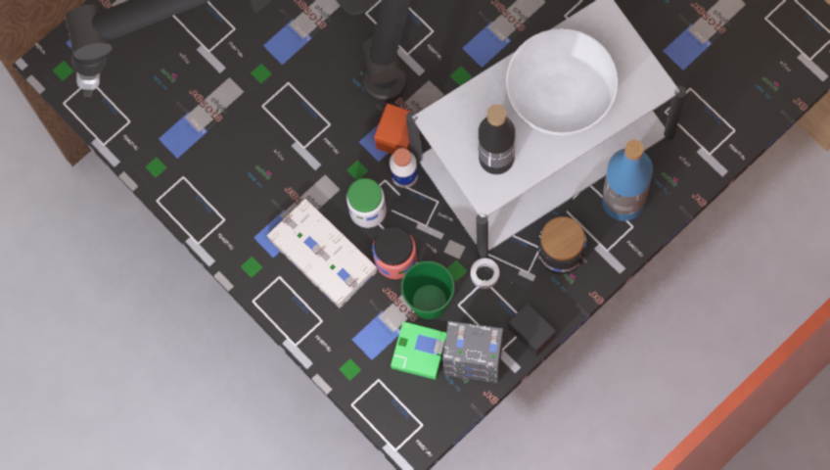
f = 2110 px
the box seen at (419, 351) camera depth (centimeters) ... 363
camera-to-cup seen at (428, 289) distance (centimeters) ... 368
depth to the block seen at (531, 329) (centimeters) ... 360
